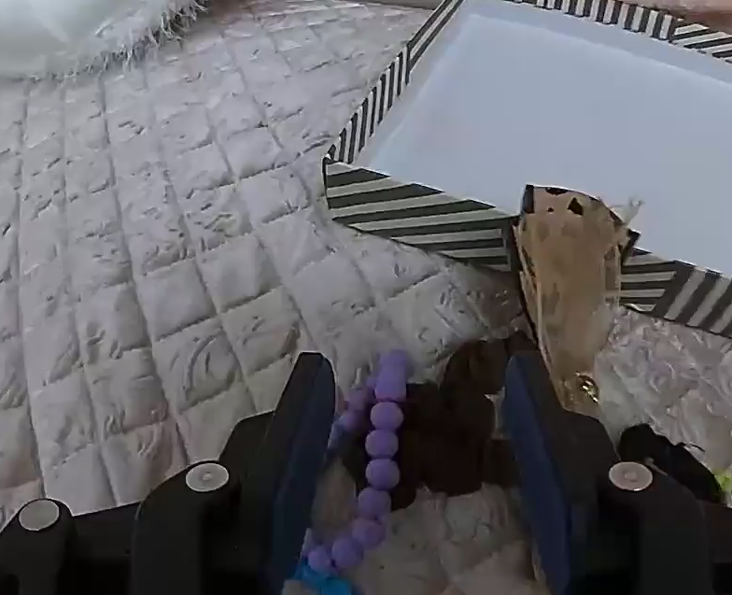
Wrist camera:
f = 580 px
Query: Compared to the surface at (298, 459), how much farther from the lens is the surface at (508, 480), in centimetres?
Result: 8.7
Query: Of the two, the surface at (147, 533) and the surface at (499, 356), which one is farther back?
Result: surface at (499, 356)
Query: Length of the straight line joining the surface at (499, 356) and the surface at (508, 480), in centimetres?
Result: 4.3
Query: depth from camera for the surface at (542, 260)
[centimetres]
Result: 18.3
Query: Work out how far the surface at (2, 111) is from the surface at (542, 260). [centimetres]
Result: 37.3
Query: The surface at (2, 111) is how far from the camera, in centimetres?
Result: 33.5
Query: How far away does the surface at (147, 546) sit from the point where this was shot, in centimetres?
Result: 6.9
